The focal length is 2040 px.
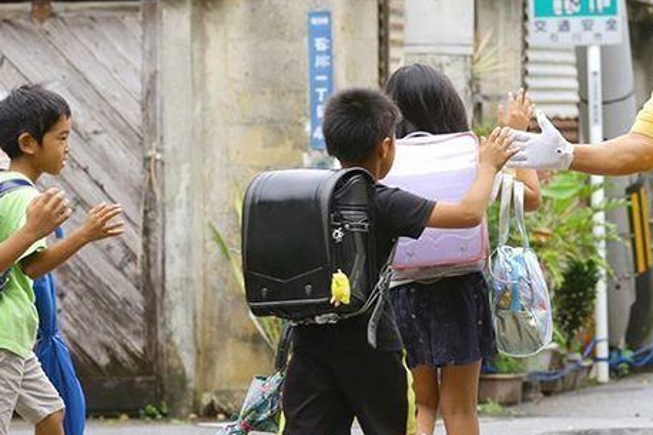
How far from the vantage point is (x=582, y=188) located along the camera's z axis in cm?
1334

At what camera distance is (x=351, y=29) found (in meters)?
12.6

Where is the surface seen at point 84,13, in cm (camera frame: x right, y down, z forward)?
(-153, -129, 1288)

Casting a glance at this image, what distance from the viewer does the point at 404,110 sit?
7.84 metres

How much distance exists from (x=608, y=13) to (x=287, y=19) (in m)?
2.53

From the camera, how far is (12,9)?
13.0 m

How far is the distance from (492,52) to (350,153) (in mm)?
7958

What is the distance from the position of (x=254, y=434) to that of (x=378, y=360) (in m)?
4.93

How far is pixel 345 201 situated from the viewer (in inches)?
257

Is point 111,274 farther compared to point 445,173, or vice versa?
point 111,274

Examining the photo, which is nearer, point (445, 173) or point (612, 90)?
point (445, 173)

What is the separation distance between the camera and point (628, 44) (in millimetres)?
15412

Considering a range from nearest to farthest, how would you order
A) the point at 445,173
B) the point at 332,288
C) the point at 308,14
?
1. the point at 332,288
2. the point at 445,173
3. the point at 308,14

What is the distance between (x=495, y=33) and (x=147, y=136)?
3.23 metres

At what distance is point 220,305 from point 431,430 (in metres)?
4.83

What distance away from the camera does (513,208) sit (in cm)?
795

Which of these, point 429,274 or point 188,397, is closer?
point 429,274

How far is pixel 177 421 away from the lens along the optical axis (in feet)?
41.2

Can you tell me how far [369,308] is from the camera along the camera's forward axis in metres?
6.65

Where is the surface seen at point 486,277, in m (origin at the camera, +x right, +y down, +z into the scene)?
(0.62, 0.23, 7.84)

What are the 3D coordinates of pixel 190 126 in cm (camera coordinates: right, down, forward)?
(-85, -57, 1271)

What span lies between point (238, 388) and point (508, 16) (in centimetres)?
397

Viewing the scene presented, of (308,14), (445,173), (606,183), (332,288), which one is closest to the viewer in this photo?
(332,288)
